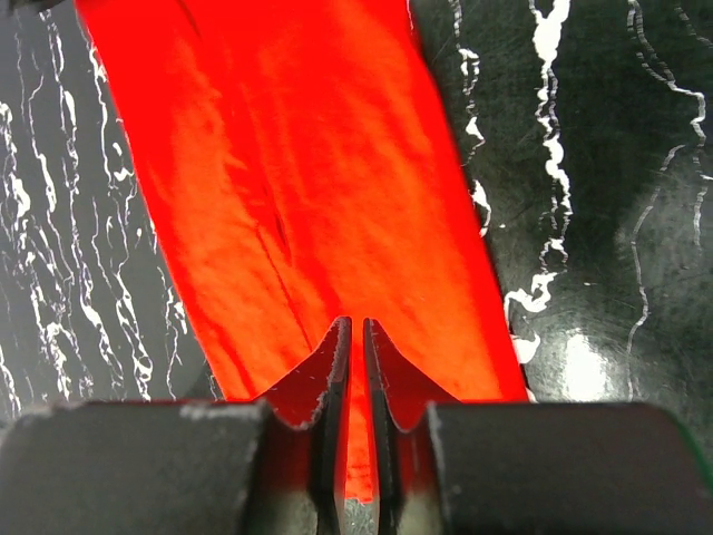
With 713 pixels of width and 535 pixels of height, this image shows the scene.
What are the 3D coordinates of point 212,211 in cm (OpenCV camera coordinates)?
(-10.5, -4.3, 30.7)

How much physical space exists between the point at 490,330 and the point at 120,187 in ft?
1.014

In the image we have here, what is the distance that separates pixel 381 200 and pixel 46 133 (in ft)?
1.098

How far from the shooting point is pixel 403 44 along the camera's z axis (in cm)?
22.2

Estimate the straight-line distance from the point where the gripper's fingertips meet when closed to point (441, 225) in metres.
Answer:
0.106

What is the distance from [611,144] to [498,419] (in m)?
0.203

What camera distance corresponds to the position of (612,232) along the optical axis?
0.202m

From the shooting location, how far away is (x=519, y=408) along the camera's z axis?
3.4cm

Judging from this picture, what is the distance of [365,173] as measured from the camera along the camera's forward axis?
245 mm

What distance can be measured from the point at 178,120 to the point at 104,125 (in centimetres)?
9.3

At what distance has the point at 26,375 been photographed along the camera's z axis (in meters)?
0.509

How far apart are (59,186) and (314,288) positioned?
0.285 meters

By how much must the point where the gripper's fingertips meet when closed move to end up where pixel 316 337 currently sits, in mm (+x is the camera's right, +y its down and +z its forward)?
(-28, 24, 142)

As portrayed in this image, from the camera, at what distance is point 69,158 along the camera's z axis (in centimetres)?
37.8

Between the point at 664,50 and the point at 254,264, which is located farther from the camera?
the point at 254,264

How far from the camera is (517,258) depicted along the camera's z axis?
0.225 meters

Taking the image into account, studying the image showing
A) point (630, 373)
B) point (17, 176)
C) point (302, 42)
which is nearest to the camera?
point (630, 373)

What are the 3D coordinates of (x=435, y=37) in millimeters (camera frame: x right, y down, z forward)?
(37, -119, 219)

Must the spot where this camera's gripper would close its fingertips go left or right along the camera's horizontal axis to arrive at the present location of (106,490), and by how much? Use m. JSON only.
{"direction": "left", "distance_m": 0.016}

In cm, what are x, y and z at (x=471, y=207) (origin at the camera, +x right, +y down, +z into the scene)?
(5.8, -3.4, 22.9)

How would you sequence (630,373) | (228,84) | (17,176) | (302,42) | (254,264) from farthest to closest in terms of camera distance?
1. (17,176)
2. (254,264)
3. (228,84)
4. (302,42)
5. (630,373)

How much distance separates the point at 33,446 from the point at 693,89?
234 millimetres

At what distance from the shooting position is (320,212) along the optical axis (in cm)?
26.5

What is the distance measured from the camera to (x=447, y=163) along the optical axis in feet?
0.746

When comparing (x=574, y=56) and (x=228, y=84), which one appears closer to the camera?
(x=574, y=56)

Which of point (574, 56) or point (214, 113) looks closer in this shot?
point (574, 56)

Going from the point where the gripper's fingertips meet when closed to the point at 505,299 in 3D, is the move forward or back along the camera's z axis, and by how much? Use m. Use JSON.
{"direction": "forward", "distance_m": 0.083}
